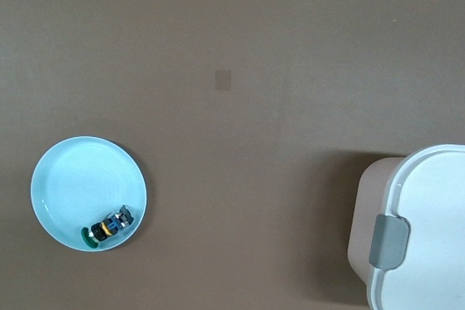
**Quick one: depth of the box at [427, 236]? Round it.**
39 centimetres

**need width of the blue plate at [81, 181]
Round it.**
19 centimetres

**How far are the blue plate at [81, 181] and the box at [427, 236] from each other? Round it.**
48 centimetres

**Tell me the distance from the viewpoint to the blue plate at [81, 181]. Round it.**
55 centimetres

